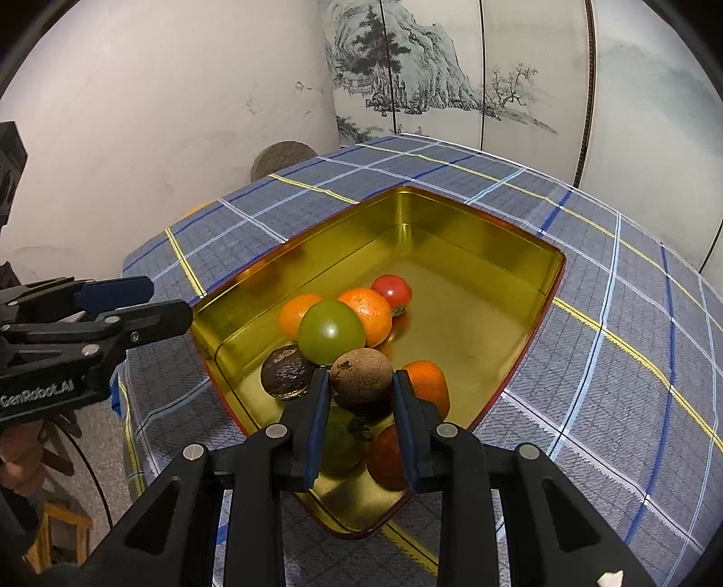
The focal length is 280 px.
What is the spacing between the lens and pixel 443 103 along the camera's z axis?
3.048 ft

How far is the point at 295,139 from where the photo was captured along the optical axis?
4.848ft

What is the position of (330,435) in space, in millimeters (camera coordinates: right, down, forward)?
(-14, 62, 123)

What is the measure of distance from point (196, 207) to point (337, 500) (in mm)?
1668

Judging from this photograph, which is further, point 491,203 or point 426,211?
point 491,203

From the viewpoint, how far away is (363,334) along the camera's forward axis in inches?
5.90

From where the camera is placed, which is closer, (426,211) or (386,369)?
(386,369)

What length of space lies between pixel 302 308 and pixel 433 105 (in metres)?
1.26

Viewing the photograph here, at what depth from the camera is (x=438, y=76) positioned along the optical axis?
2.786 ft

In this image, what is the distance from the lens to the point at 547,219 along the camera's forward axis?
29.4 centimetres

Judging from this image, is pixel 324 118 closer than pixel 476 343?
No

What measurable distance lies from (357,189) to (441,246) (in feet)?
0.59

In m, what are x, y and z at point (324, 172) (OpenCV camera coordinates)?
(-0.061, -0.236, 0.447)

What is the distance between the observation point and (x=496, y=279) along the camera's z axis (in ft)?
0.74

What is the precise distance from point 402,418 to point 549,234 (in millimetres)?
309

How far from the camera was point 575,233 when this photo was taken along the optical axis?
271mm

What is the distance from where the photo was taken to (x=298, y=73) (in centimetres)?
121.5

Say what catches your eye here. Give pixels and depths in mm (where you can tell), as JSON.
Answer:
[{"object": "tin", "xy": [515, 359]}, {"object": "brown fruit", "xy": [360, 378], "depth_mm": 110}]
